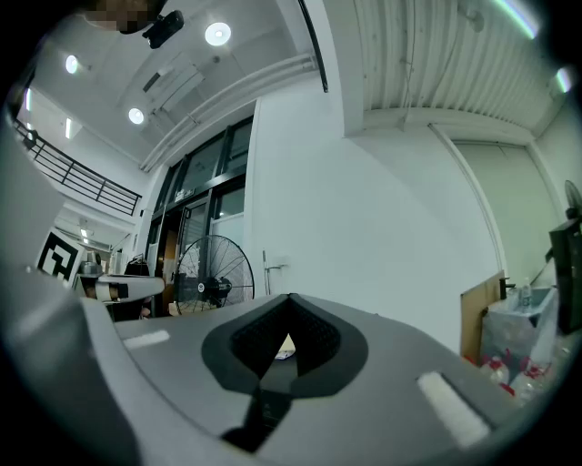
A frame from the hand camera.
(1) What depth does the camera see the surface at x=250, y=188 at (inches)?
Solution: 55.3 in.
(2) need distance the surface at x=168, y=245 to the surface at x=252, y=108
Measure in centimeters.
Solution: 350.7 cm.
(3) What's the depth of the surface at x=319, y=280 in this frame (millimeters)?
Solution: 935 mm.
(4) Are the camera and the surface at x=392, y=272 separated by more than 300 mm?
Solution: Yep.
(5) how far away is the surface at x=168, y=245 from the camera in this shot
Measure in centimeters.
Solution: 236.3 cm.
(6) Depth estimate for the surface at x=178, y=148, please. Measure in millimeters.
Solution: 2878 mm.
